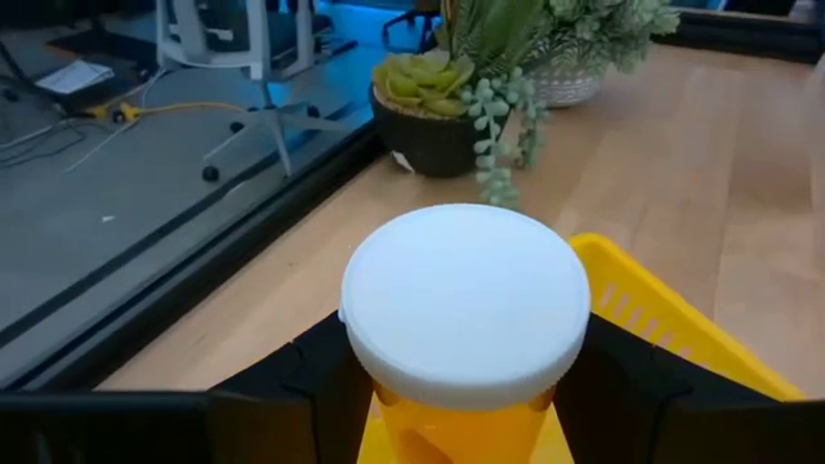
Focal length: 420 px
teleop here, will the white cap fit between the pads at 2 cm open? (Y/N)
N
Any idea how far the yellow basket near (634, 302) is from the white cap near (465, 298) (cm)?
11.8 cm
Compare the white cap with the yellow basket near (634, 302): which one is closer to the camera?
The white cap
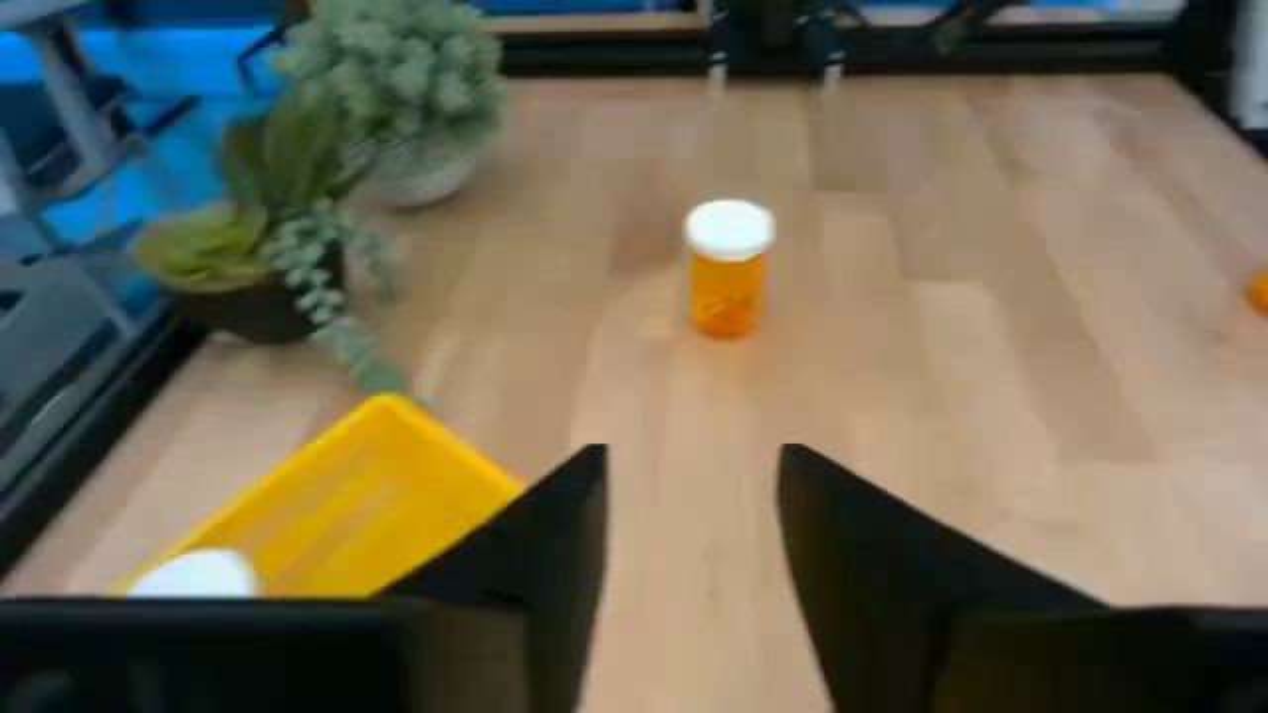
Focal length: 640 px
Any idea how far the white cap near (728, 224) is from the yellow basket near (385, 488) (cm)?
20.8 cm
Compare the yellow basket with the white cap near (728, 224): which one is closer to the camera?
The yellow basket
